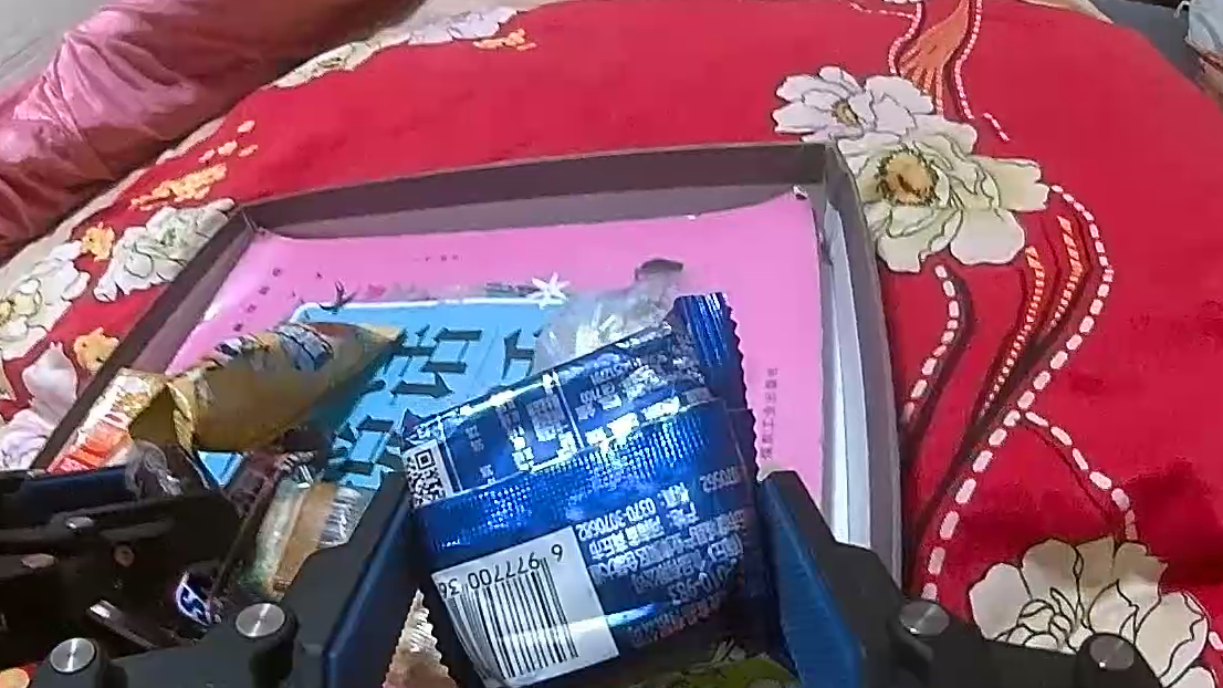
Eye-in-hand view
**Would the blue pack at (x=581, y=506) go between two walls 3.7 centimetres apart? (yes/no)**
no

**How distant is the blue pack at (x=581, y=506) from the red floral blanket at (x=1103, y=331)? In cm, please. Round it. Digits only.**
17

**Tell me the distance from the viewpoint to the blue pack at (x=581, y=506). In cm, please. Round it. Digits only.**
10

